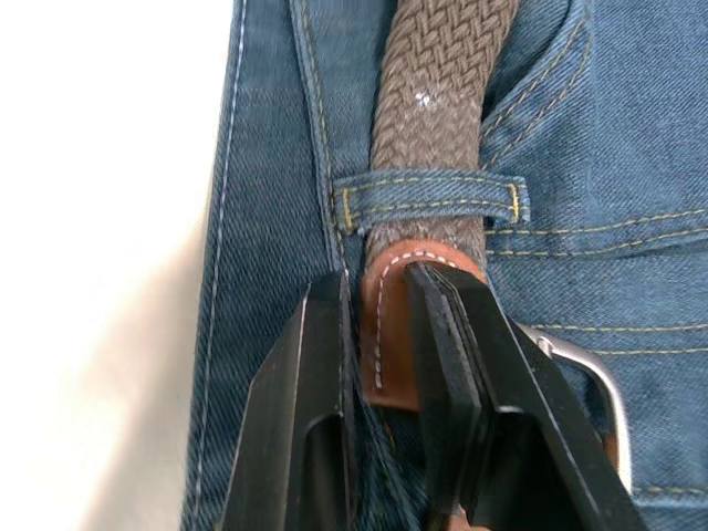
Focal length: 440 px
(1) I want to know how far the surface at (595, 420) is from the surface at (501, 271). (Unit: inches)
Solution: The vector from the surface at (595, 420) to the surface at (501, 271) has a length of 1.6 in.
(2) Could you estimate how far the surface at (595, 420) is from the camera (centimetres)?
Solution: Along the camera's viewing axis, the surface at (595, 420) is 10.1 cm out.
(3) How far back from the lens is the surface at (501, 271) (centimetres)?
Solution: The estimated depth of the surface at (501, 271) from the camera is 11.0 cm.
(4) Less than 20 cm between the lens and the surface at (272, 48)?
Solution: yes
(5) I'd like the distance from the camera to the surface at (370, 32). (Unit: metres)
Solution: From where the picture was taken, the surface at (370, 32) is about 0.120 m away.
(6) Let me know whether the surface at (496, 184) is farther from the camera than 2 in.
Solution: yes
